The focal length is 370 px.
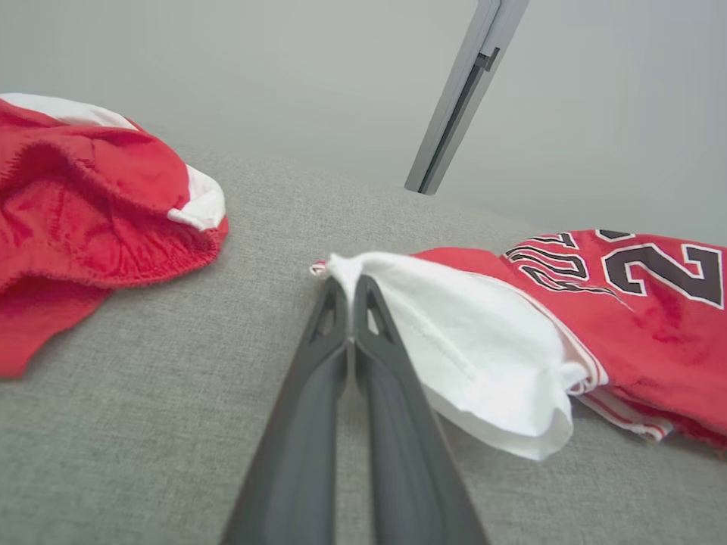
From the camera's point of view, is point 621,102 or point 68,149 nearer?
point 68,149

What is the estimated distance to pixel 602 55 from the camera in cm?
55.2

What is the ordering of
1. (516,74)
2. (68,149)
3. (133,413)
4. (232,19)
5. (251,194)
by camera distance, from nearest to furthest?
(133,413) < (68,149) < (251,194) < (232,19) < (516,74)

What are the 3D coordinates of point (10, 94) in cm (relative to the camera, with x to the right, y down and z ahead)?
(-25.2, -12.7, 24.4)

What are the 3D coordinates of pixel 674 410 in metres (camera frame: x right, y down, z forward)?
(0.176, 0.078, 0.206)

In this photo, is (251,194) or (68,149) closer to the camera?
(68,149)

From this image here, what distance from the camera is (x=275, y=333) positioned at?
193 millimetres

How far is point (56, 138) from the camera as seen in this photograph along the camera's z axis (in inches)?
6.71

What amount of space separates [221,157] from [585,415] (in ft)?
1.09

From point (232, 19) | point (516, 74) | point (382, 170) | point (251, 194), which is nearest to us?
point (251, 194)

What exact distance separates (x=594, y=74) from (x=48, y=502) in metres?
0.76

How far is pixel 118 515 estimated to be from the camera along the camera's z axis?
0.405 ft

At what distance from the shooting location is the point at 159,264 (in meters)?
0.20

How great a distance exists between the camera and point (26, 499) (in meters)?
0.12

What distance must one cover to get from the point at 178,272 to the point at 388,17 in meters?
0.52

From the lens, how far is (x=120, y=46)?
546 mm

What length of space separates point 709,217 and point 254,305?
3.017ft

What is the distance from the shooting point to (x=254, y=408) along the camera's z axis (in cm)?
16.2

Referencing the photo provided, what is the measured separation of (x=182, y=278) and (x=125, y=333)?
1.66 inches

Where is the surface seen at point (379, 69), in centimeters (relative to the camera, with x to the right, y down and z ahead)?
(2.5, -31.9, 56.6)

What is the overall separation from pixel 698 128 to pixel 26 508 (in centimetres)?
91.1

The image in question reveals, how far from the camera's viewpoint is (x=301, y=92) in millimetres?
589

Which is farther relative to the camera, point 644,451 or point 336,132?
point 336,132
